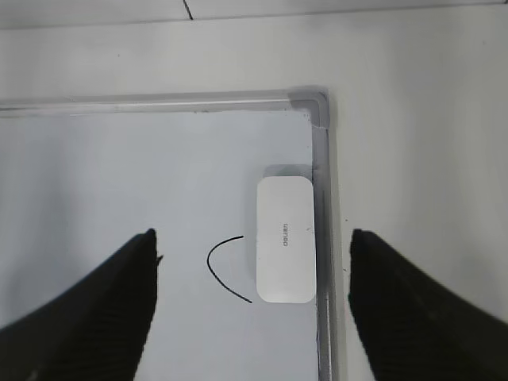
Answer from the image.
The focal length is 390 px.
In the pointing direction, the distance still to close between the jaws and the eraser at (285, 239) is 0.242 m.
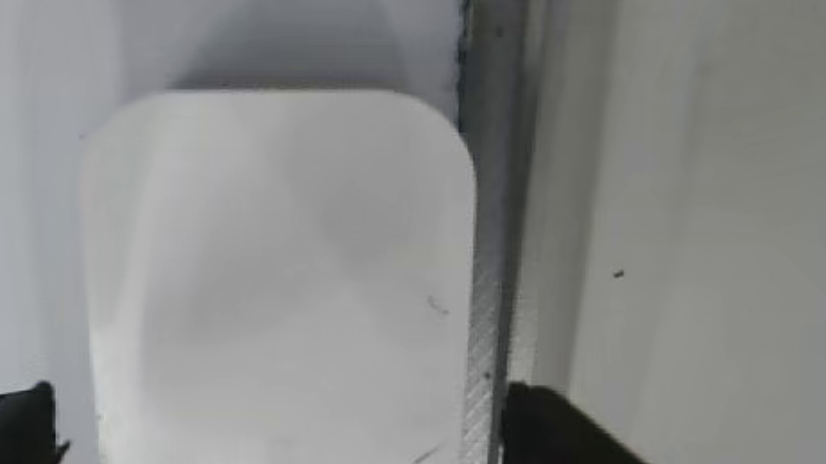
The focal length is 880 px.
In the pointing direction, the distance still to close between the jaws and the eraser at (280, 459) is 0.023 m.
